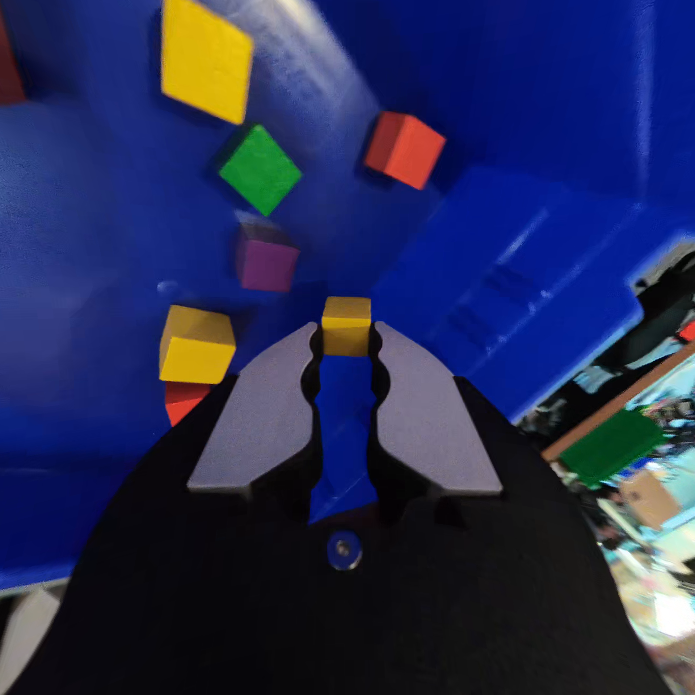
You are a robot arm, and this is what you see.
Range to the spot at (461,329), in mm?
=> The camera is separated from the spot at (461,329) by 138 millimeters.
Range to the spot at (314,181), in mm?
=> The camera is separated from the spot at (314,181) by 127 millimeters.
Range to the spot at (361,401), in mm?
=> The camera is separated from the spot at (361,401) by 164 millimeters.
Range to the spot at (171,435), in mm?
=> The camera is separated from the spot at (171,435) by 73 millimeters.
